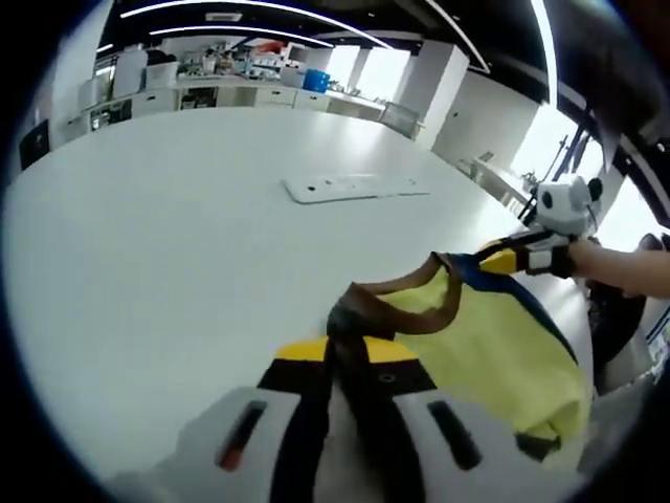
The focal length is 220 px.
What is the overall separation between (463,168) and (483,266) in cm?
311.0

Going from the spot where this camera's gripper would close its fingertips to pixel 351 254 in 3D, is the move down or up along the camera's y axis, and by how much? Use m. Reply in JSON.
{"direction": "up", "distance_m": 0.042}

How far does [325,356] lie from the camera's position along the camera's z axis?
0.093m

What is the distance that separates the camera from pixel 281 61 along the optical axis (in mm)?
4050

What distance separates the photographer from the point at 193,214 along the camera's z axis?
0.605ft

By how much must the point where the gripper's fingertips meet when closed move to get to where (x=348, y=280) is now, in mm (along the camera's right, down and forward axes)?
(6, -21, 63)

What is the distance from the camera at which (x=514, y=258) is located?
0.677 feet

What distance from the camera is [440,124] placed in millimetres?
3871

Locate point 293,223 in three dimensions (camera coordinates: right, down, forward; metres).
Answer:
(-0.051, -0.022, 0.220)

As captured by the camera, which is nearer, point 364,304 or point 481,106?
point 364,304

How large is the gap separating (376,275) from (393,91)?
19.055 feet

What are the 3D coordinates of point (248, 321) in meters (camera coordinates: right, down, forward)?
(-0.064, 0.051, 0.133)

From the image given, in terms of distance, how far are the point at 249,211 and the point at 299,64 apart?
551.7cm

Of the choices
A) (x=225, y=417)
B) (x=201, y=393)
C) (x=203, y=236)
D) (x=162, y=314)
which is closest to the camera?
(x=225, y=417)

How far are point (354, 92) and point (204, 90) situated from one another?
3.255 metres

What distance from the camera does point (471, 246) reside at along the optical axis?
0.307m

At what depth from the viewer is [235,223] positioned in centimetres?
19.4

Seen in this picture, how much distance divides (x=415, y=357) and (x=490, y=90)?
5.675 m

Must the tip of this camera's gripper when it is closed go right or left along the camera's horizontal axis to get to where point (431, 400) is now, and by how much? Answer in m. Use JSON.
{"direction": "right", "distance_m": 0.033}

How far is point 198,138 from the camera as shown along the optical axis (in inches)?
12.67

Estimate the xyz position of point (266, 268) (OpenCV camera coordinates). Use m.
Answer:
(-0.063, 0.019, 0.170)

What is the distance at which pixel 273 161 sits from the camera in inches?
12.40

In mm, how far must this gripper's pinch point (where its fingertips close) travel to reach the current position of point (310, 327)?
30

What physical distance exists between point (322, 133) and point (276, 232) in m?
0.417

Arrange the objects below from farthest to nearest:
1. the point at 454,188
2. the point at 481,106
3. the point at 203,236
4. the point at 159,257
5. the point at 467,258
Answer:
the point at 481,106, the point at 454,188, the point at 467,258, the point at 203,236, the point at 159,257

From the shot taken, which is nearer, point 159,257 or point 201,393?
point 201,393

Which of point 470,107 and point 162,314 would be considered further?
point 470,107
